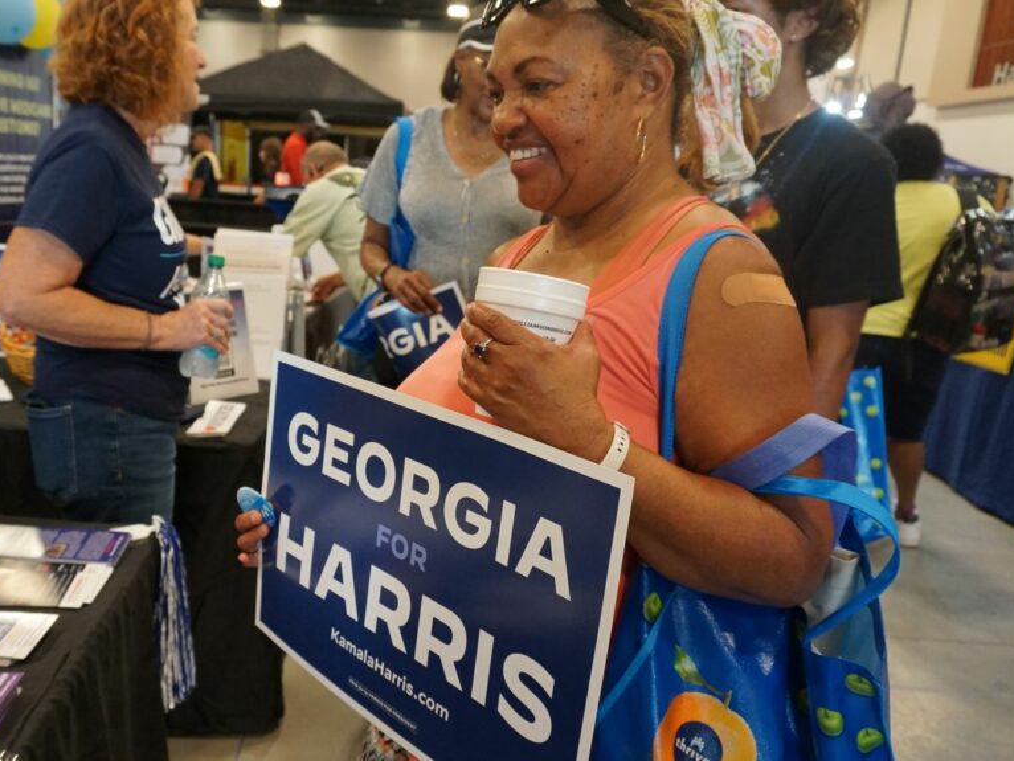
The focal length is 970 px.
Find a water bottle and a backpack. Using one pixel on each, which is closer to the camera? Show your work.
Water bottle: at (205, 352), depth ≈ 153.9 cm
Backpack: at (974, 283), depth ≈ 280.0 cm
Depths: 153.9 < 280.0
Closer: water bottle
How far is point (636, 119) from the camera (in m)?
0.842
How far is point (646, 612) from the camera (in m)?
0.806
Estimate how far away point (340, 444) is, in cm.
90.9
